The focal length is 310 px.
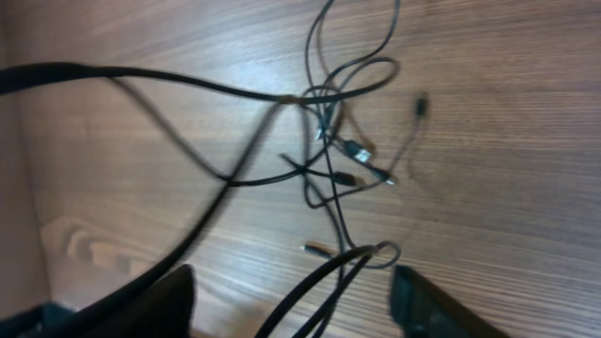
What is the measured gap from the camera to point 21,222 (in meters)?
0.702

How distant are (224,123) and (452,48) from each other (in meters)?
0.293

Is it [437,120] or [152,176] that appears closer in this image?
[437,120]

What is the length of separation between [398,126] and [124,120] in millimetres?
458

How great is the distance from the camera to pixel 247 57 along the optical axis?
399 millimetres

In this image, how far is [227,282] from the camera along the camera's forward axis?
47.8 cm

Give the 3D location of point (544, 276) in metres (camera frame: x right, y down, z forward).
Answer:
(0.238, 0.104, 0.291)

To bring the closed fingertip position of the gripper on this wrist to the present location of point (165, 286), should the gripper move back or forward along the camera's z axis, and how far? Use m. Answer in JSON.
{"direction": "back", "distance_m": 0.020}

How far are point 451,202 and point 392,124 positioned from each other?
0.102m

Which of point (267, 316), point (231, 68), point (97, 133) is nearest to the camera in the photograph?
point (231, 68)

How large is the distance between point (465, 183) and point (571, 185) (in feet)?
0.276

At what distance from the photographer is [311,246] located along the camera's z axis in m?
0.400

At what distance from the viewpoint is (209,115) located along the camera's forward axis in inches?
17.40

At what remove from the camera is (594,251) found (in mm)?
271

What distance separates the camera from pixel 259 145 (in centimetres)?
41.1

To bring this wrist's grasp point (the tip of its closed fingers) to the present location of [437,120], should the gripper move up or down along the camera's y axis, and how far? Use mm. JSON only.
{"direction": "up", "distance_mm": 84}

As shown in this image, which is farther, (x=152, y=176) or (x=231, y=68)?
(x=152, y=176)

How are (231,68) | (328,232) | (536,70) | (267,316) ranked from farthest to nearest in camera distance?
1. (267,316)
2. (231,68)
3. (328,232)
4. (536,70)

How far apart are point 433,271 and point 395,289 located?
28.0 centimetres

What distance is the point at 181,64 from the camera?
451mm

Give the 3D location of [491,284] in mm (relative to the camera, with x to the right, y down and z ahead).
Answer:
(201, 121, 312)

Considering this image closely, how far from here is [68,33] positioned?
22.14 inches

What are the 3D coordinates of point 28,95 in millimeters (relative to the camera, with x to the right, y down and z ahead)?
(-587, -160, 658)

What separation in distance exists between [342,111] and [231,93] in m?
0.161

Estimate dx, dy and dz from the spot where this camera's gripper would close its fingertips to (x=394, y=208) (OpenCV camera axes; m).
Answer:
(0.110, 0.011, 0.249)

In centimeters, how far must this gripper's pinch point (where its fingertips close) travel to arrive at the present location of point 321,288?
33.4

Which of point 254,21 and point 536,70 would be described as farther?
point 254,21
